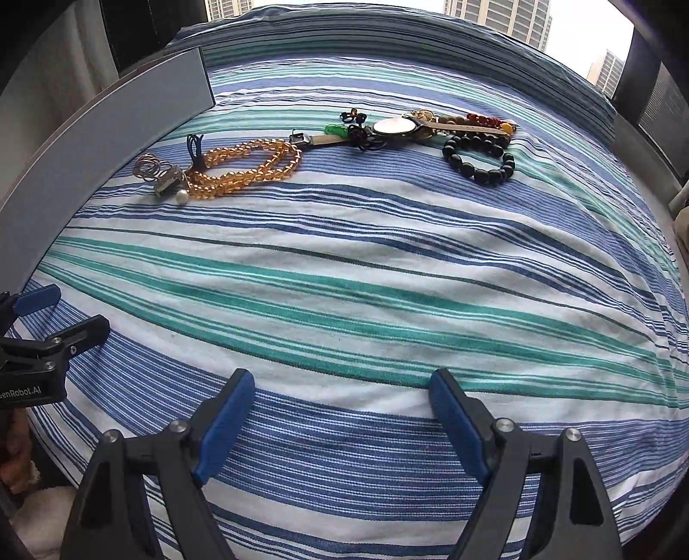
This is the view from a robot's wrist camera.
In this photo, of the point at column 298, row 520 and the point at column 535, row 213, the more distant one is the point at column 535, row 213.
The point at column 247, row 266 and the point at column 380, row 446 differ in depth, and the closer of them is the point at column 380, row 446.
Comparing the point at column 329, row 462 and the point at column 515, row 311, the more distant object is the point at column 515, row 311.
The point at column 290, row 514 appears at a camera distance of 85 mm.
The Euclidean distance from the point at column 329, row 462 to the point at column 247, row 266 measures 109 mm.
